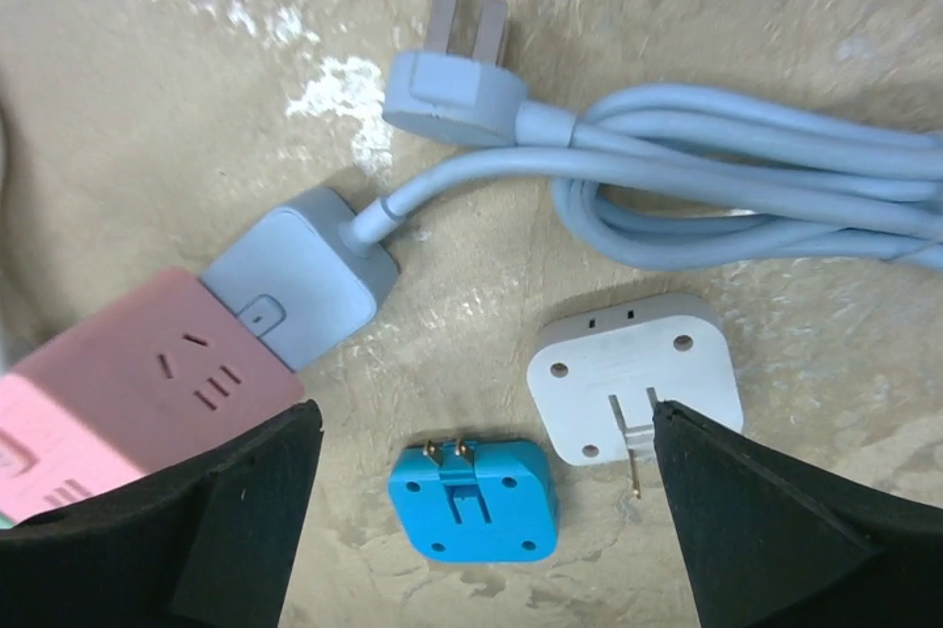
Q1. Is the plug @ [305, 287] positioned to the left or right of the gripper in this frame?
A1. left

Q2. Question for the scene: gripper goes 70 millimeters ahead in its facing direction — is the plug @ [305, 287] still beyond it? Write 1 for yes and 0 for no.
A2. 0

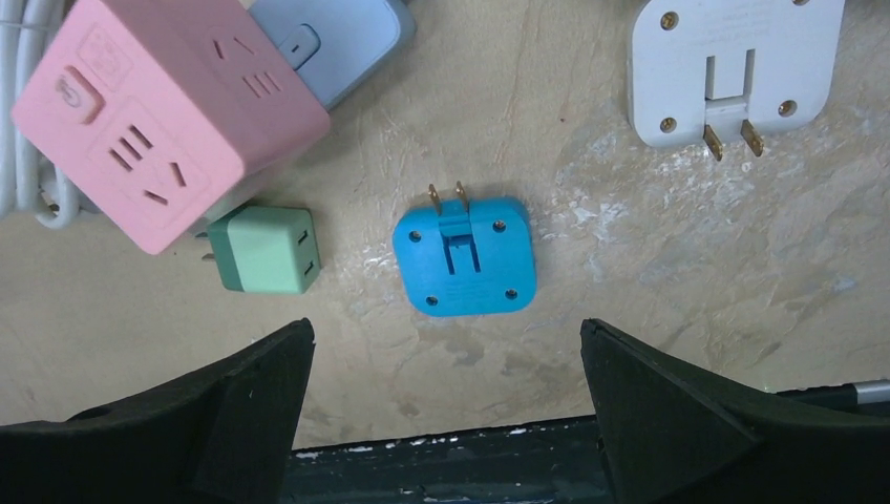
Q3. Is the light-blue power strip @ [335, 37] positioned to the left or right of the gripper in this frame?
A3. left

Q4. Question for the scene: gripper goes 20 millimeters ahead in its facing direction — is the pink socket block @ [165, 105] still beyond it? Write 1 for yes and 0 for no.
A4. 1

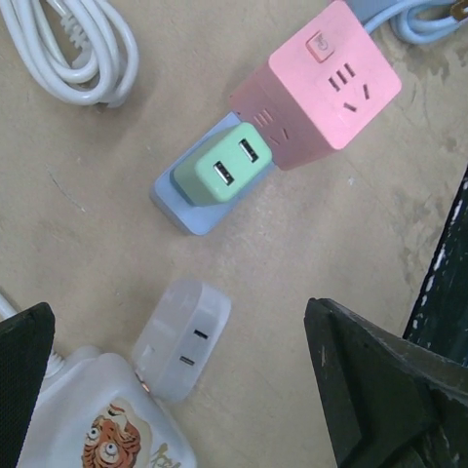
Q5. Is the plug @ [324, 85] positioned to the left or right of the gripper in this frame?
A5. right

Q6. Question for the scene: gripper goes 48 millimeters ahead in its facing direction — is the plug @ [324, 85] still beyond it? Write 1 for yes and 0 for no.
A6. 1

